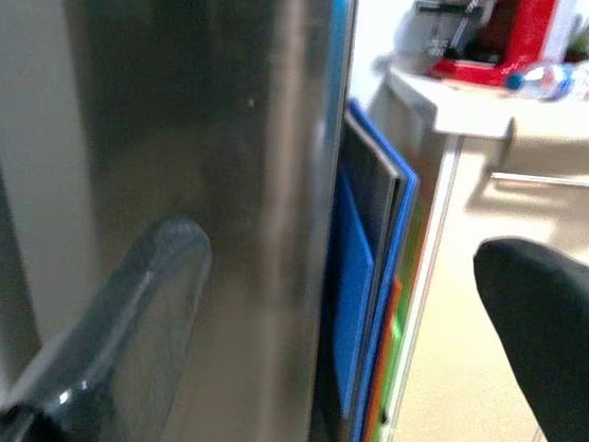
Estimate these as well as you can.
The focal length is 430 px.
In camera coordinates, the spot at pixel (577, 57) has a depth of 36 inches.
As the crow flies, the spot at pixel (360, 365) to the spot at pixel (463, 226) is 10 inches.
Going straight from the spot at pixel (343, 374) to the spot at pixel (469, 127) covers 16 inches.
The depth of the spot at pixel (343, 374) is 27 inches.
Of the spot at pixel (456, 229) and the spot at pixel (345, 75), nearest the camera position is the spot at pixel (345, 75).
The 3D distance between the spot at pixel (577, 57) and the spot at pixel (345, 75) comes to 28 inches.
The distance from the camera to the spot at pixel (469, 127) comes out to 21 inches.
